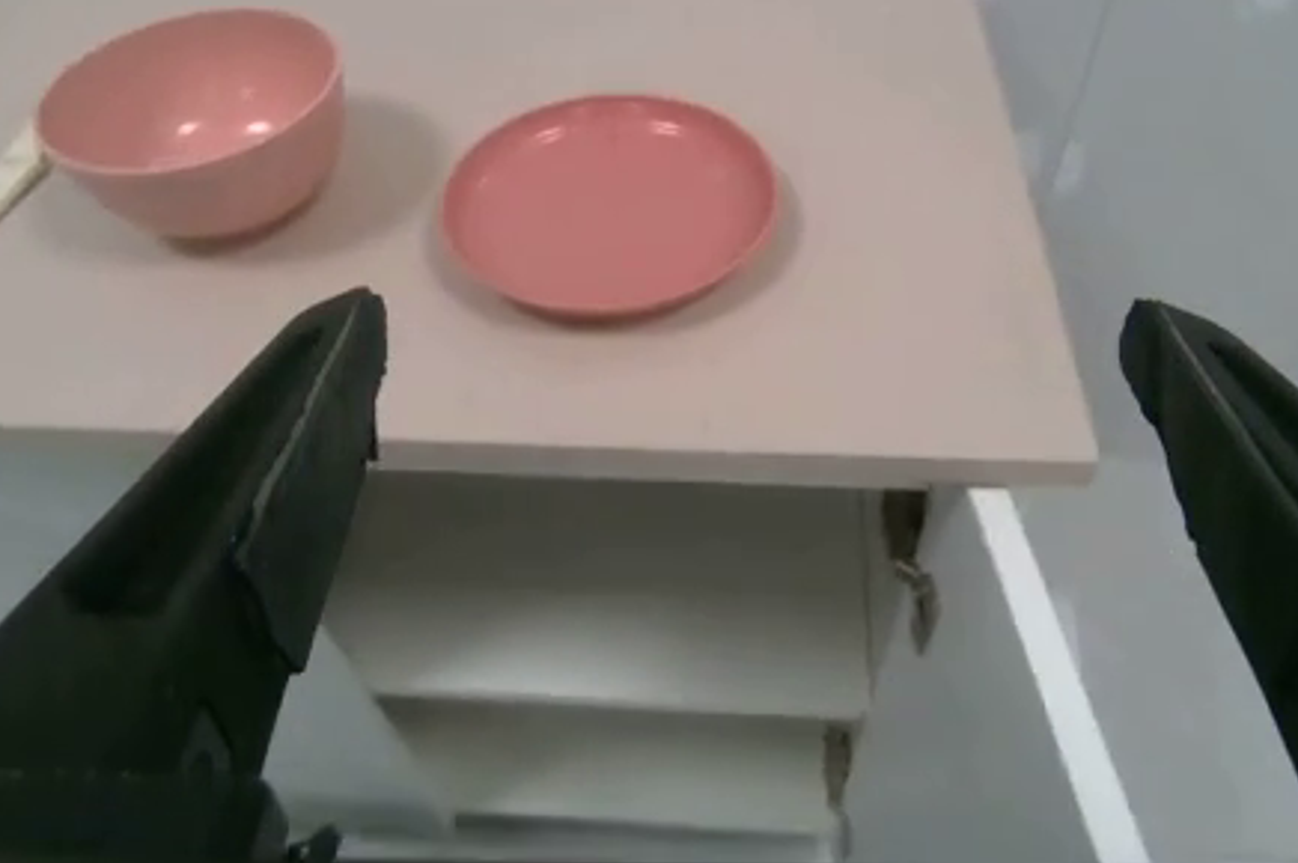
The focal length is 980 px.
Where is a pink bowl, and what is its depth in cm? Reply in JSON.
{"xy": [194, 120], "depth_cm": 54.7}
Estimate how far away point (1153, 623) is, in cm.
115.0
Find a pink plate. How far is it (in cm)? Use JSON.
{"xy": [608, 203], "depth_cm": 52.8}
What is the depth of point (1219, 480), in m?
0.101
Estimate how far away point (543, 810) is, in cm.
93.4
